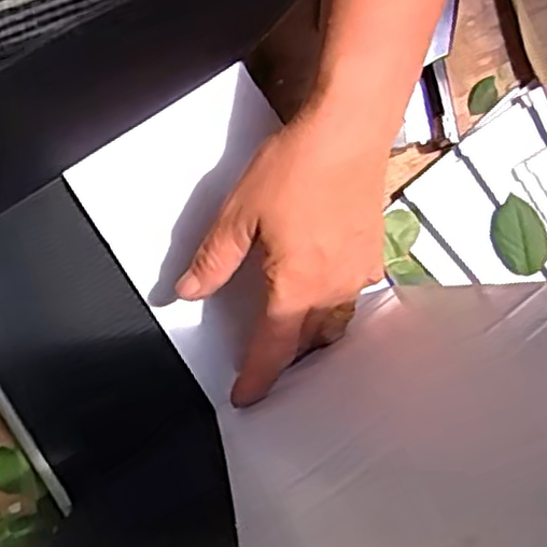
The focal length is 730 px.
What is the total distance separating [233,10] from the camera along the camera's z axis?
0.344 m

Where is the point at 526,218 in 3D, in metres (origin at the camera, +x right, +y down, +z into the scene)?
(0.150, -0.036, 0.444)

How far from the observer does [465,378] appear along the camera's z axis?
0.356 metres

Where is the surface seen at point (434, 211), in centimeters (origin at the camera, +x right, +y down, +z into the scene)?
(9.6, -4.0, 44.3)

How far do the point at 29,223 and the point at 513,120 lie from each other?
0.972 ft

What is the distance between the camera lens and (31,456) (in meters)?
0.407

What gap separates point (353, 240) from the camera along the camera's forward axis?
343 mm

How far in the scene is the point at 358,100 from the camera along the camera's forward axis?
320mm

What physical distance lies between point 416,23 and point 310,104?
0.060m

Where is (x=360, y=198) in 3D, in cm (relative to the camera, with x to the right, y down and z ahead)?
(4.0, -3.6, 33.8)

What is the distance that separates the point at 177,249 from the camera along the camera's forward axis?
0.405 metres

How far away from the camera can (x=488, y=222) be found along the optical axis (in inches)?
17.53

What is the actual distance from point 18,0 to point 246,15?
149mm

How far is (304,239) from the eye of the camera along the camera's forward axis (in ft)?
1.097

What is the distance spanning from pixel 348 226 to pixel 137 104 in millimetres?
134

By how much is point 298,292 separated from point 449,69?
0.639ft

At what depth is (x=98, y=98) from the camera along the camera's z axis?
0.384 metres
